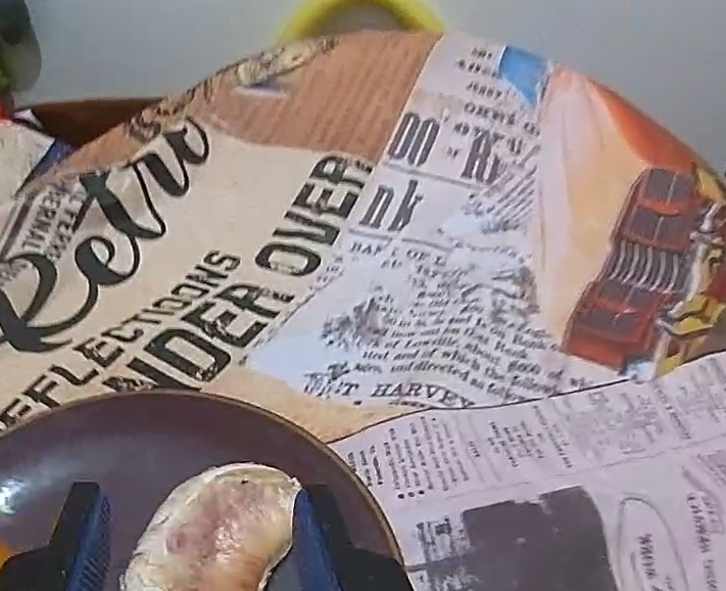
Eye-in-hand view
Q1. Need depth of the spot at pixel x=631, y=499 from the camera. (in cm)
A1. 22.9 cm from the camera.

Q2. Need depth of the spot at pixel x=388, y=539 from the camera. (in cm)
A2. 19.6 cm from the camera.

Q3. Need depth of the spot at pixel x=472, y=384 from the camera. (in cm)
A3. 28.1 cm from the camera.

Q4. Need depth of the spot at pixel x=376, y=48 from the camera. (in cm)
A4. 54.7 cm from the camera.

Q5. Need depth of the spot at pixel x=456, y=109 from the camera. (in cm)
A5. 50.4 cm from the camera.

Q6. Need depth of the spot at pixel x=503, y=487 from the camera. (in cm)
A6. 23.1 cm from the camera.

